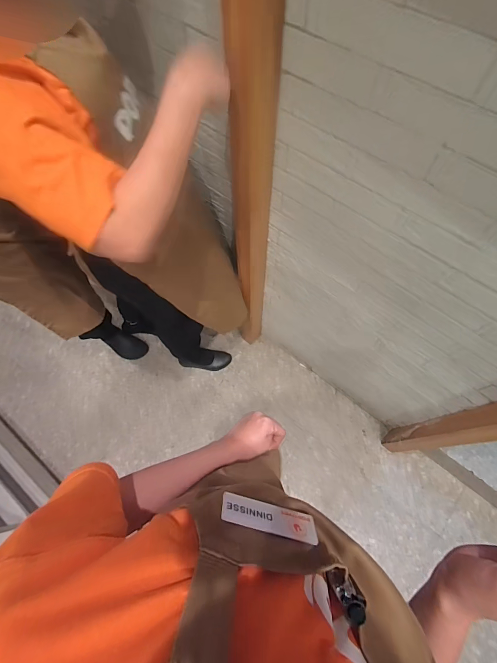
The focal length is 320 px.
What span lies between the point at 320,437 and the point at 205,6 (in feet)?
4.433

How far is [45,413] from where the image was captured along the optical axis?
1.394m

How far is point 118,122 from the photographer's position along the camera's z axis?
1.666 ft

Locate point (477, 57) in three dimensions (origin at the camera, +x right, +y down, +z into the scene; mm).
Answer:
(258, -308, 366)

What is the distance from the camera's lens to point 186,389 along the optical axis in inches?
57.18

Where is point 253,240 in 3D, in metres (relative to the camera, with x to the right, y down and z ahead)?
(0.012, -0.237, 0.845)

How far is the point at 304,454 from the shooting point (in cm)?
135.3

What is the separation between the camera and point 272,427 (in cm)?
53.5

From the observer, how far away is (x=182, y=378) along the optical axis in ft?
4.826

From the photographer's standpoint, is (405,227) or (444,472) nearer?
(405,227)

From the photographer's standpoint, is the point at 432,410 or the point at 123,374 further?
the point at 123,374

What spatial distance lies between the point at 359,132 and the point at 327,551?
1.891 feet

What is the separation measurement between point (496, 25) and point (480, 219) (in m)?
0.240

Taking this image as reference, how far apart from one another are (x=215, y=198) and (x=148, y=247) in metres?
0.538

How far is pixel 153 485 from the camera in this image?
1.415ft

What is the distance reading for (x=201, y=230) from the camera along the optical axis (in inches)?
31.92

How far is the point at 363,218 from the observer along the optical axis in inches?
25.68

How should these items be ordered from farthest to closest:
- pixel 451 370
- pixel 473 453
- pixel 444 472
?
pixel 444 472
pixel 473 453
pixel 451 370

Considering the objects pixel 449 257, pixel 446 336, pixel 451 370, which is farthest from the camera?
pixel 451 370

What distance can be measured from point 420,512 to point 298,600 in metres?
1.361

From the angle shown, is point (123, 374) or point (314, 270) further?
point (123, 374)

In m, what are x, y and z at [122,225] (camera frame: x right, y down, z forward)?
(-0.161, -0.136, 0.416)

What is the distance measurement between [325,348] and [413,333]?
412 mm
